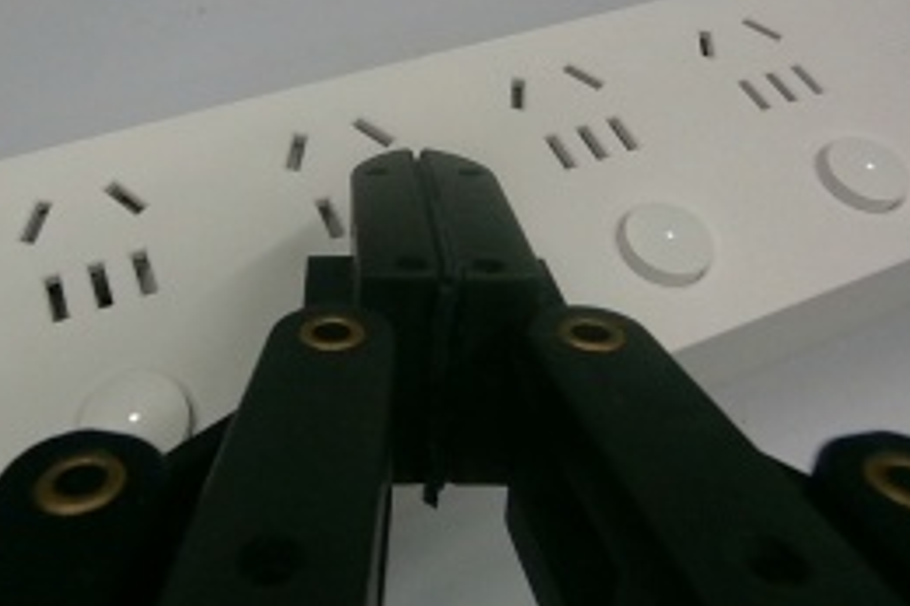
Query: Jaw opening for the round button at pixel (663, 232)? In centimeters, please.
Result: 1.4cm
